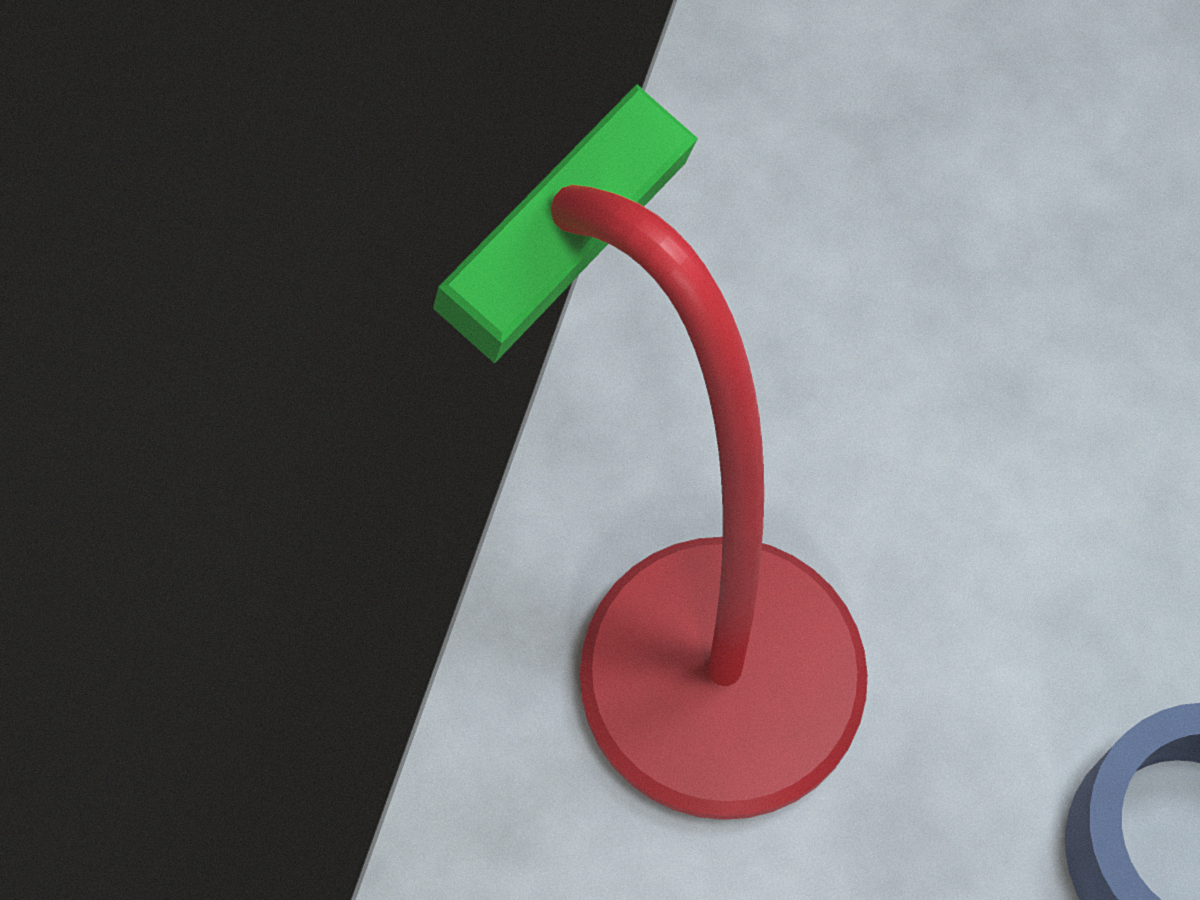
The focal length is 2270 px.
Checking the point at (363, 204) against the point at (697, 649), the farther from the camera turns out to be the point at (363, 204).
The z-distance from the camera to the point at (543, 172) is 202.3 centimeters.
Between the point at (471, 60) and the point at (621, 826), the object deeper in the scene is the point at (471, 60).
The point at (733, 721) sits 94.4 centimeters from the camera.
